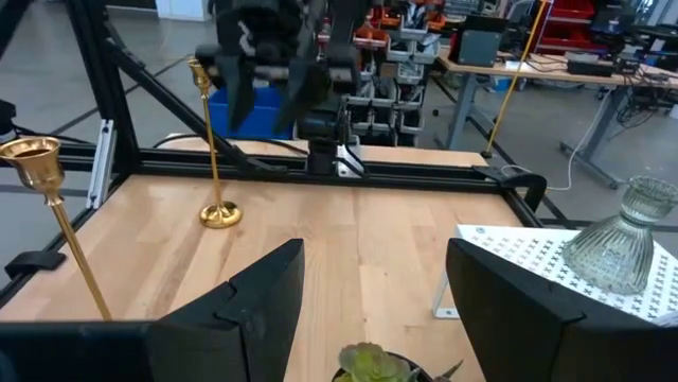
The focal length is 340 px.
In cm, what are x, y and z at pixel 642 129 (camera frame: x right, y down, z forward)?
(313.5, -65.5, 352.9)

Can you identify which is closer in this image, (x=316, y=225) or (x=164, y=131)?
(x=316, y=225)

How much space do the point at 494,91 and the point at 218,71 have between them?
449.8 centimetres

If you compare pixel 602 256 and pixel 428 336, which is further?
pixel 428 336

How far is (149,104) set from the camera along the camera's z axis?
2.953 m

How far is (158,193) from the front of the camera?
601mm

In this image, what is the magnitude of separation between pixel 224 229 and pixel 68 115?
3.177m

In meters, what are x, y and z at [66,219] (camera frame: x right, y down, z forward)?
(-0.210, 0.020, 0.260)

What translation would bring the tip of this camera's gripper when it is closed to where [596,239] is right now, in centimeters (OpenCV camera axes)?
(22.3, 2.3, 20.1)

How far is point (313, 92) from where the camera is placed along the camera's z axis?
0.358 meters

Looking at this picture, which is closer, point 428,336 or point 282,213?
point 428,336

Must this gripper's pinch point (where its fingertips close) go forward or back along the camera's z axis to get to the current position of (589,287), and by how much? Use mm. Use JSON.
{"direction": "forward", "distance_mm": 193}

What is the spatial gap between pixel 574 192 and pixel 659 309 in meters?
2.558

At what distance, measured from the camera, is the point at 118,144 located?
1.998ft

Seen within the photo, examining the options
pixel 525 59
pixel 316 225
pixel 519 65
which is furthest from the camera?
pixel 525 59

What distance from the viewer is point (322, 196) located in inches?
24.84

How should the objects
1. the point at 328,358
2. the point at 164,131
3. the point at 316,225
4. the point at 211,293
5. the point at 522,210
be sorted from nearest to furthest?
the point at 211,293 < the point at 328,358 < the point at 316,225 < the point at 522,210 < the point at 164,131

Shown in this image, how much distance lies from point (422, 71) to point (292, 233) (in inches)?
74.48

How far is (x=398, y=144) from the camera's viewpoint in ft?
8.029

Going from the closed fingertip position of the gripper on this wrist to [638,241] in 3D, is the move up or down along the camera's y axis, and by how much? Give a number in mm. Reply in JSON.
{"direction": "down", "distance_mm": 23}

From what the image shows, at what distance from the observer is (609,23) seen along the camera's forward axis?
402.8 centimetres

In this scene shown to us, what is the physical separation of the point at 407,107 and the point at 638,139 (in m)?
2.661

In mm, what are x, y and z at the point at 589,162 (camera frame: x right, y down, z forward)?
(1985, -241, 2710)

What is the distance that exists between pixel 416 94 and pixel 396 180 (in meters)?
1.717

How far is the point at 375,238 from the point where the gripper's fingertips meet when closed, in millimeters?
444

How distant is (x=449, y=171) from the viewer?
28.07 inches

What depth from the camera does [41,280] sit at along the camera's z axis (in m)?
0.428
